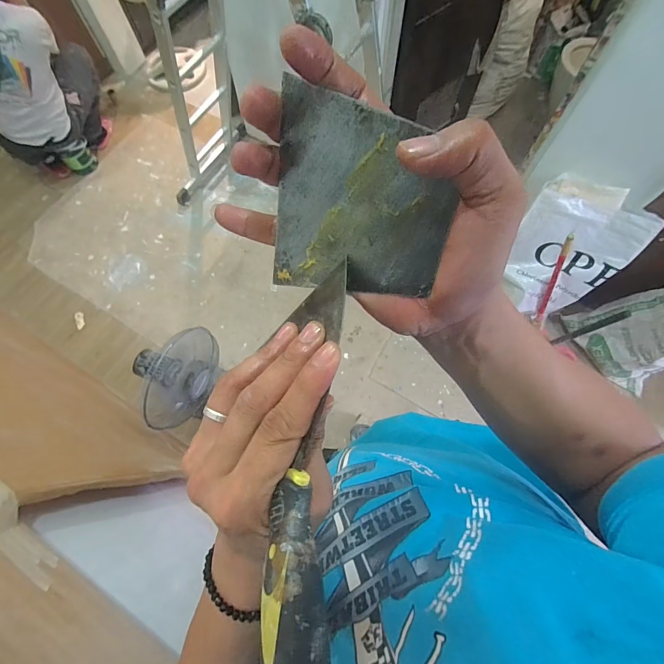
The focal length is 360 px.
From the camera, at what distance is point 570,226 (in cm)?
139.2

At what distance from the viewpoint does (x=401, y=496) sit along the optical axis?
0.30m

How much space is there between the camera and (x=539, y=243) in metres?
1.49

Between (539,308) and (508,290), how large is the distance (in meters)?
0.17

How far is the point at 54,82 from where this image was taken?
5.979 feet

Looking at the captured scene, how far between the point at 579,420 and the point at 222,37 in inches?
79.26

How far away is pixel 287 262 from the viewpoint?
22.5 cm

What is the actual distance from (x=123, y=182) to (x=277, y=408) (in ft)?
8.19

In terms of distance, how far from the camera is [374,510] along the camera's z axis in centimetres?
30.3

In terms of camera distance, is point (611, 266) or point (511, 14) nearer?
point (611, 266)

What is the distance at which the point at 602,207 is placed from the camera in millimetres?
1301

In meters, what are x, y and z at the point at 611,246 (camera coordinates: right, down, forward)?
(1.062, -0.327, 1.369)

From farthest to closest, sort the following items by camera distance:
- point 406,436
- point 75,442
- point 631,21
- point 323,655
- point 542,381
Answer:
point 631,21
point 75,442
point 406,436
point 542,381
point 323,655

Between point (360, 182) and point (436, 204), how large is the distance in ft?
0.13

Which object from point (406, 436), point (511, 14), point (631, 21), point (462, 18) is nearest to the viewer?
point (406, 436)

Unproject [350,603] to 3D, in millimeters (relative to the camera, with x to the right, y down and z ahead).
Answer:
(13, 197, 262)

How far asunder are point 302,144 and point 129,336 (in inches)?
79.23

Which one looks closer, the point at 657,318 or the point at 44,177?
the point at 657,318

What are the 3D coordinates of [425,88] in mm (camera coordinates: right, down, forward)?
(470, -1228, 1812)

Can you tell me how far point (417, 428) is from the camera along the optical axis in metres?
0.50

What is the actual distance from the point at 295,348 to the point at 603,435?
0.781ft

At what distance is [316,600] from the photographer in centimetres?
15.3

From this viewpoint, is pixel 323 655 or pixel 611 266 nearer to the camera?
pixel 323 655
